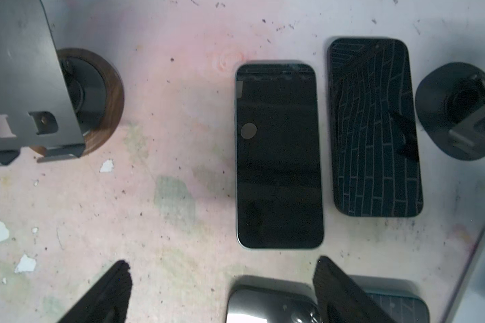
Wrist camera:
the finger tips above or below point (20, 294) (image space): Above
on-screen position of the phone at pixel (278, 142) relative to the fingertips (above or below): Above
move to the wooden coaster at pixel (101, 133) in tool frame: Left by 0.098 m / up by 0.004 m / forward by 0.116 m
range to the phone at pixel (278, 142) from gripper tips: 0.124 m
